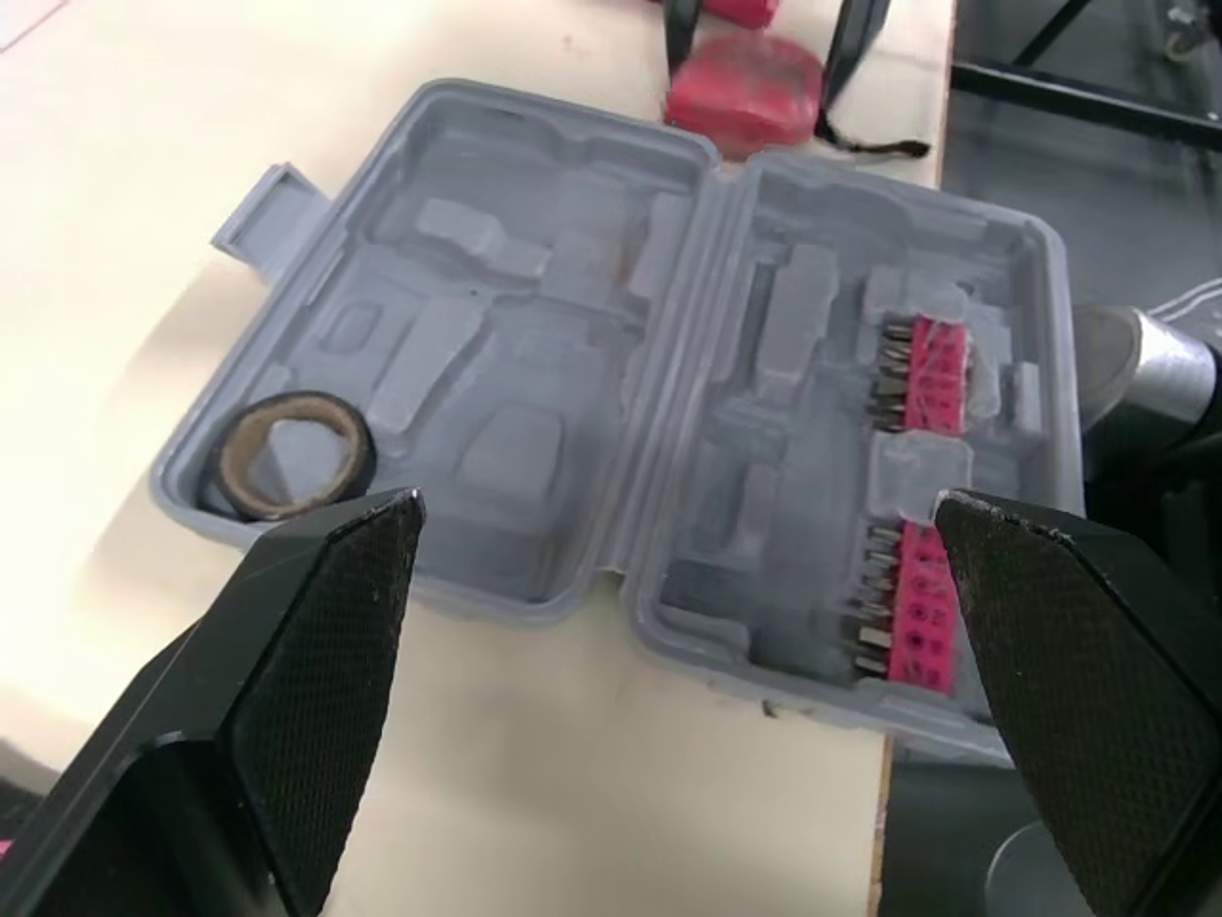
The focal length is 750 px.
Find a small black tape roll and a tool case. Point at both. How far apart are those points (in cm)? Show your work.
Small black tape roll: pixel (235, 449), depth ~ 21.1 cm
Tool case: pixel (600, 335), depth ~ 24.9 cm
Gap in the image plane ~ 11.0 cm
Depth gap = 24.9 - 21.1 = 3.8 cm
Total distance = sqrt(gap in the image plane**2 + depth gap**2) = sqrt(11.0**2 + 3.8**2) = 11.6 cm
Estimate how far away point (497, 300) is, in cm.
25.5
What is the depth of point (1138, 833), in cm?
6.3
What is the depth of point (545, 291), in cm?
25.9
